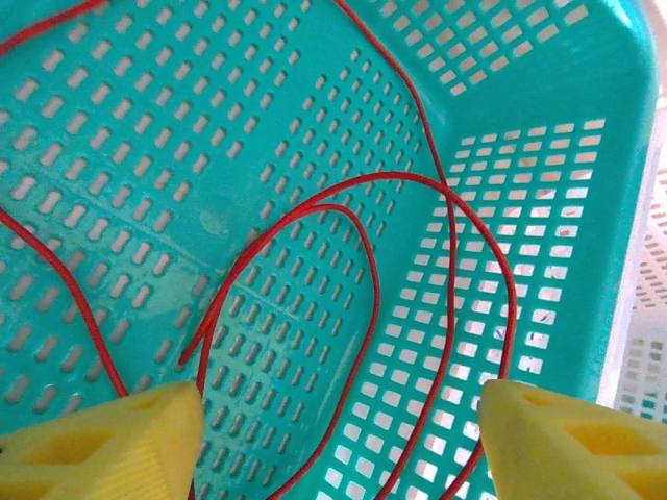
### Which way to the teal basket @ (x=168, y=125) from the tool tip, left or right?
left

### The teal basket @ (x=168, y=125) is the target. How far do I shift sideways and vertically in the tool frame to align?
left: 0.071 m and up: 0.045 m

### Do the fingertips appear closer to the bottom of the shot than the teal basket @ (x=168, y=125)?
yes

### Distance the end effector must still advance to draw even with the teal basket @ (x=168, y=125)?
0.105 m

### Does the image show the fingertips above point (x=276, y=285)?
no

